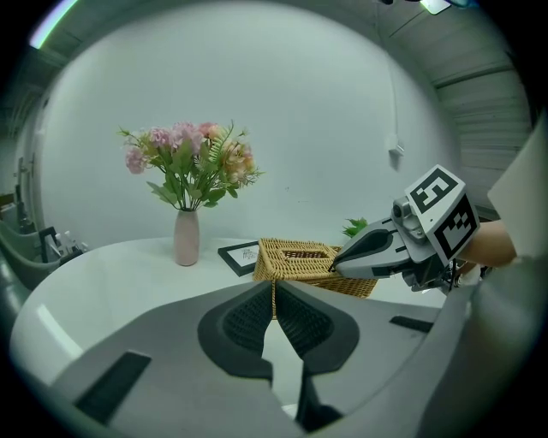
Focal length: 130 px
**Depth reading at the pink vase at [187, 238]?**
10.1 inches.

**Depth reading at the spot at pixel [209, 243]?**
15.7 inches.

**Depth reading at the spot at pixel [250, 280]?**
11.3 inches.

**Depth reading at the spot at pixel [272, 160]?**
17.8 inches.

